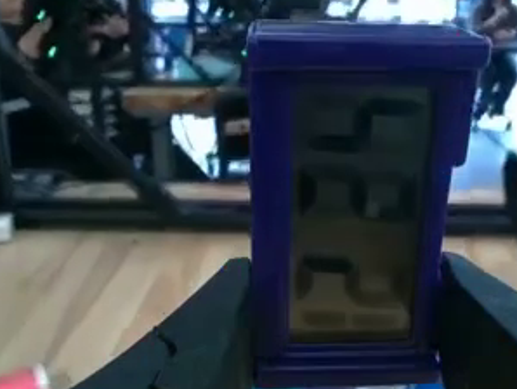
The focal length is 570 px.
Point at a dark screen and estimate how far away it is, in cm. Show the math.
Pixel: (354, 214)
Opposite edges: (294, 212), (419, 215)
Span in pixels = √((419 − 294)² + (215 − 212)²) = 125 px
Real span ≈ 2.0 cm
Distance from the camera = focal length × real span ÷ span in pixels = 570 × 2.0 ÷ 125 = 9.1 cm
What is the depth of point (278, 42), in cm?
7.9
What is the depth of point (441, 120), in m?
0.084
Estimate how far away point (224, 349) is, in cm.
7.2
